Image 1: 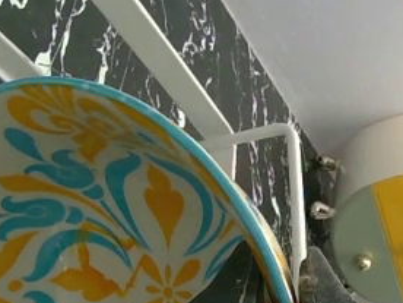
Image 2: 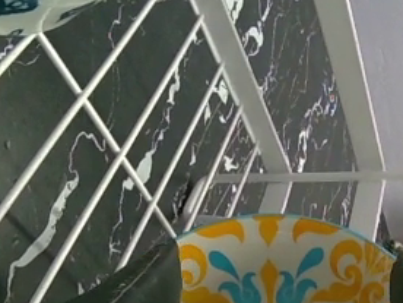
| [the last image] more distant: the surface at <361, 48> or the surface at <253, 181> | surface at <361, 48> |
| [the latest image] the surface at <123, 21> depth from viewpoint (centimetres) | 28.6 |
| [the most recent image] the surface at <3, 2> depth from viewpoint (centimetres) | 14.2 |
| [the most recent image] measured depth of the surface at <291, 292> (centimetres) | 21.4 |
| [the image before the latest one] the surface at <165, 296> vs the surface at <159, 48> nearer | surface at <165, 296> |
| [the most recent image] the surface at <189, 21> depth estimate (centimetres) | 34.3 |
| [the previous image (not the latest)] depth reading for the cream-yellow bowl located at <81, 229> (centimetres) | 17.7 |
